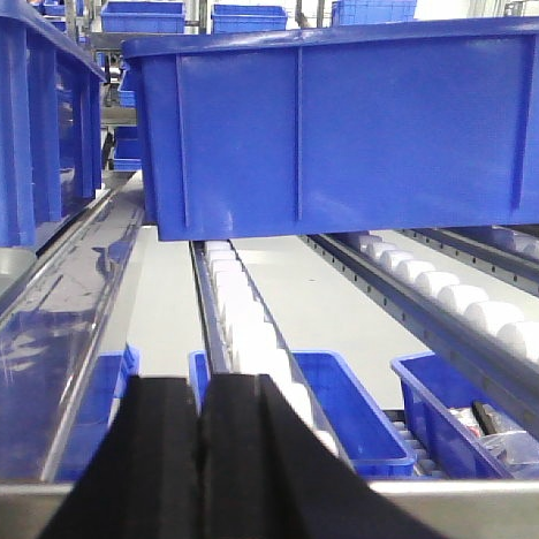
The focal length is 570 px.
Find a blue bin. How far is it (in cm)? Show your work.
Pixel: (280, 161)
Endpoints: (341, 28), (352, 230)
Size in pixels = √((352 − 341)² + (230 − 28)²) = 202 px
Physical size ≈ 16.9 cm
Depth = focal length × physical size ÷ size in pixels = 570 × 16.9 ÷ 202 = 47.7 cm
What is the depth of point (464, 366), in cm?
33.2
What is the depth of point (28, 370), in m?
0.229
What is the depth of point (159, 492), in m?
0.074
